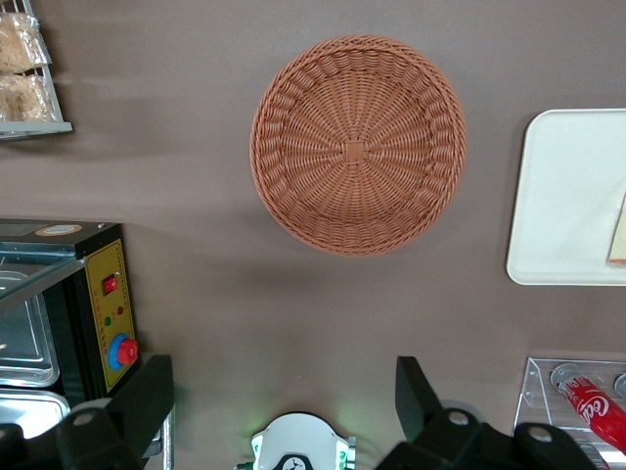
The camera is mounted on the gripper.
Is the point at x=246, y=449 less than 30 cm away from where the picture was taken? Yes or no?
no
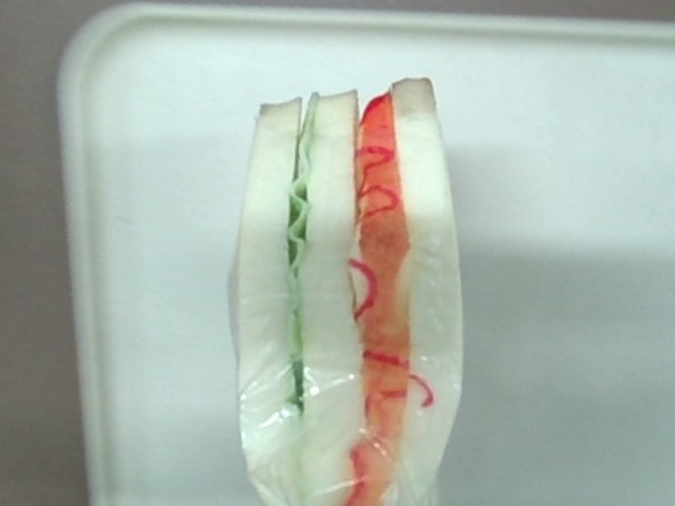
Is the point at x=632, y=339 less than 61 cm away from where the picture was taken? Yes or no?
yes
